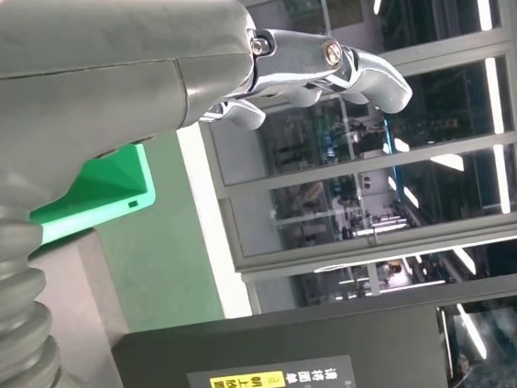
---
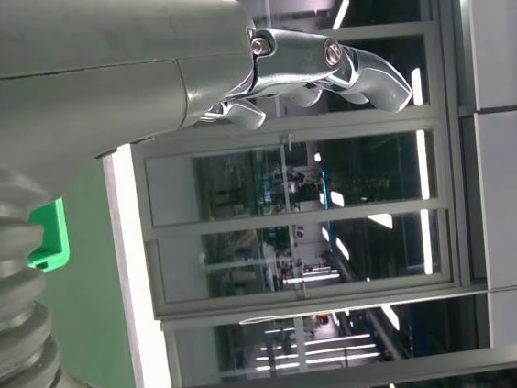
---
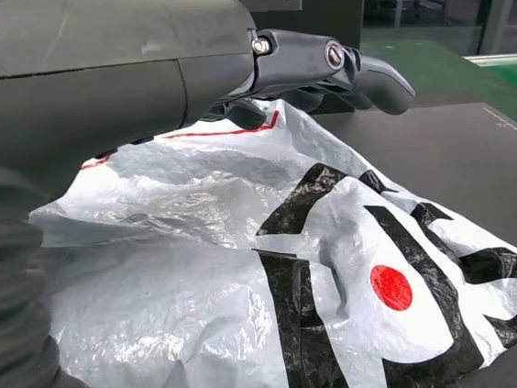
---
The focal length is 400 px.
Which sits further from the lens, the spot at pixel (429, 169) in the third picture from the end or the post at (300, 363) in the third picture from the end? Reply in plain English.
The spot at pixel (429, 169) in the third picture from the end, by depth.

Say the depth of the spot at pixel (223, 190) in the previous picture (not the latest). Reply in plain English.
2.72 meters, roughly.

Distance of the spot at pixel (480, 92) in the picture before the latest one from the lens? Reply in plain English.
About 2.24 meters from the camera.

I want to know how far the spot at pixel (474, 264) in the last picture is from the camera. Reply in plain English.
Depth: 0.17 meters.

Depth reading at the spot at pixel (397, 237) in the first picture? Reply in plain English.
Close to 2.56 meters.

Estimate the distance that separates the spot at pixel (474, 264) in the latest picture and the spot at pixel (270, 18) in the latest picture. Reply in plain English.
Roughly 0.25 meters.

